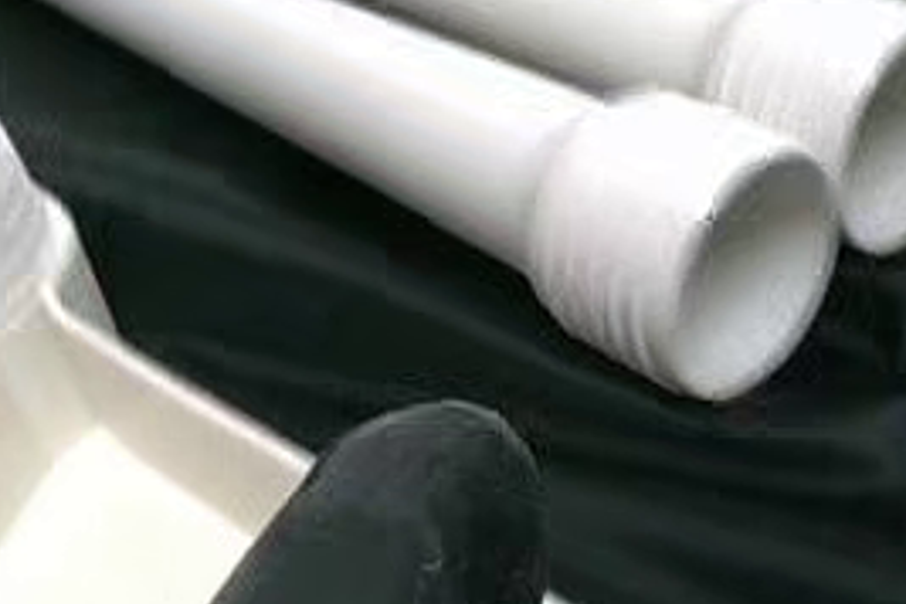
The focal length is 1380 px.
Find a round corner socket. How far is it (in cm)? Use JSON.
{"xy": [683, 229], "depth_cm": 21.2}
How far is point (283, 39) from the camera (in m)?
0.282
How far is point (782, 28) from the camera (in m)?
0.250
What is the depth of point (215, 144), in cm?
31.6
